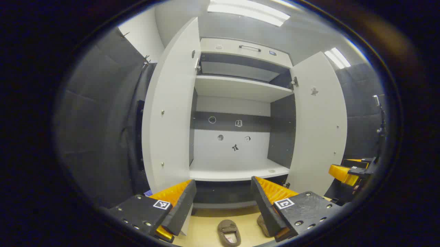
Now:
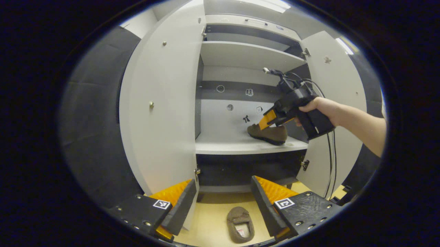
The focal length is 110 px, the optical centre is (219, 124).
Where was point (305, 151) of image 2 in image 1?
[286, 175]
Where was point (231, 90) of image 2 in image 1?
[222, 121]
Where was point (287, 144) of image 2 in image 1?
[270, 171]
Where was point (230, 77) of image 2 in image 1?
[222, 109]
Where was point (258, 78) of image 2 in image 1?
[247, 109]
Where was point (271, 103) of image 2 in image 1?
[259, 133]
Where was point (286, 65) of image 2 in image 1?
[274, 95]
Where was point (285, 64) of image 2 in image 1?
[273, 95]
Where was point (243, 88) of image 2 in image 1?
[233, 119]
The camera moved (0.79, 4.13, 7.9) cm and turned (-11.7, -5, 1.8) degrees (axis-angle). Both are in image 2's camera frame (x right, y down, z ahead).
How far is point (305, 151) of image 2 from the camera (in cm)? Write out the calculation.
Match in image 1: (286, 175)
Lens distortion: too large to triangulate
Depth ≈ 34.6 cm
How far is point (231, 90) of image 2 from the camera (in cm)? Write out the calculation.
Match in image 1: (222, 121)
Lens distortion: too large to triangulate
Depth ≈ 49.4 cm
